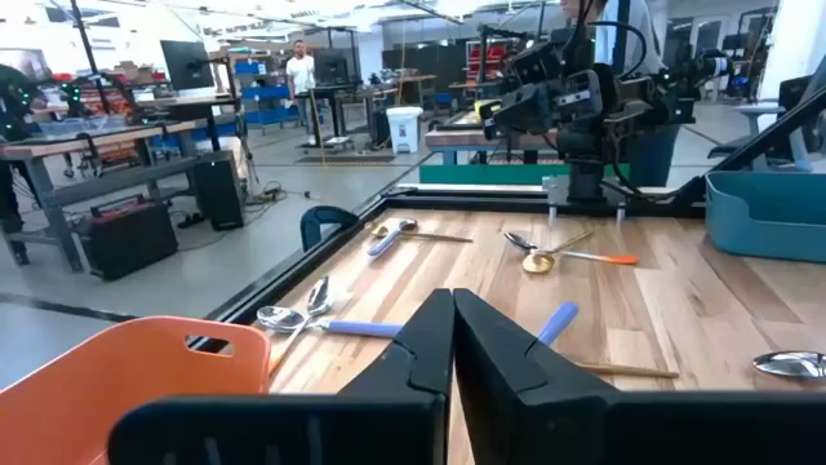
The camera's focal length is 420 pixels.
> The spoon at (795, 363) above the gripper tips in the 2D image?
no
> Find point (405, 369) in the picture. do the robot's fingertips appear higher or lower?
higher
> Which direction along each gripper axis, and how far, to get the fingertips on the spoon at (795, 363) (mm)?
right 298 mm, down 157 mm, forward 186 mm
